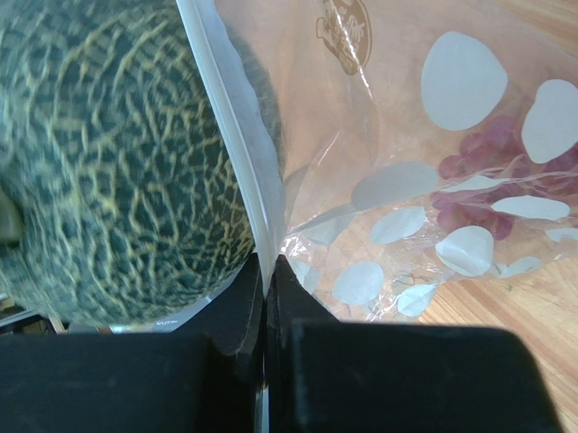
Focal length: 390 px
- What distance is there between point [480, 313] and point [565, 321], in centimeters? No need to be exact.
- 5 centimeters
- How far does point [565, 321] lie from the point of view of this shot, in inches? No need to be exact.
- 10 inches
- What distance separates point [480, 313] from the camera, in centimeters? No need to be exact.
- 29 centimeters
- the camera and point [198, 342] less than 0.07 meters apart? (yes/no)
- yes
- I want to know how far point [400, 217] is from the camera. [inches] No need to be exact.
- 11 inches
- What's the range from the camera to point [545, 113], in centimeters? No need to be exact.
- 21 centimeters
